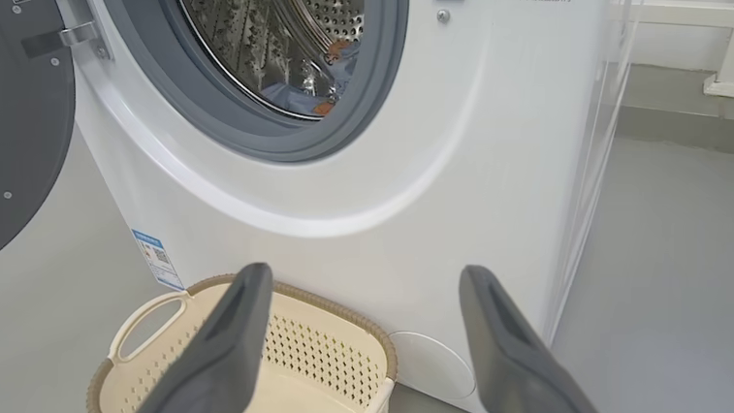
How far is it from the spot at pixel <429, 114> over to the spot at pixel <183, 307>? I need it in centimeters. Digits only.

37.2

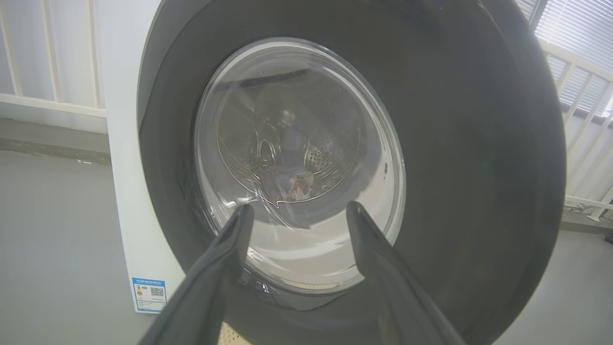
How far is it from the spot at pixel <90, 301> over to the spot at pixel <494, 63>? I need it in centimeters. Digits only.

81.3

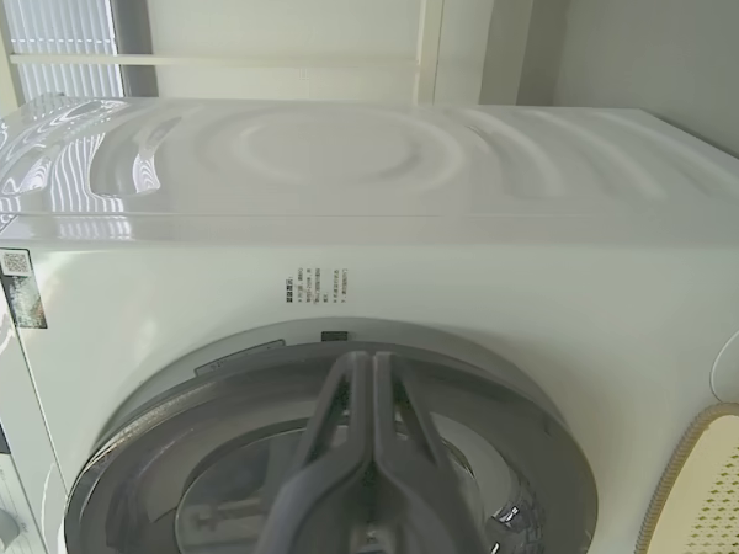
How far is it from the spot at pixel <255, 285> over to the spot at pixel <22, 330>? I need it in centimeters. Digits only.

17.5

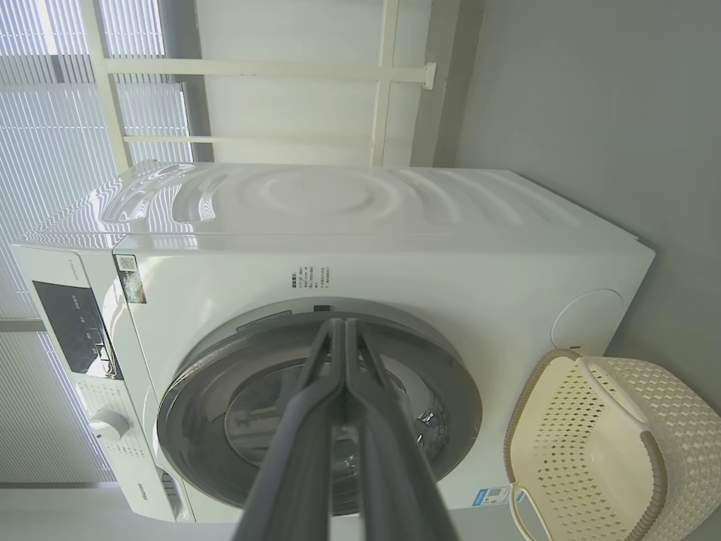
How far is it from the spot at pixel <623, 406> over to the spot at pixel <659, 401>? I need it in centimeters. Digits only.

3.8

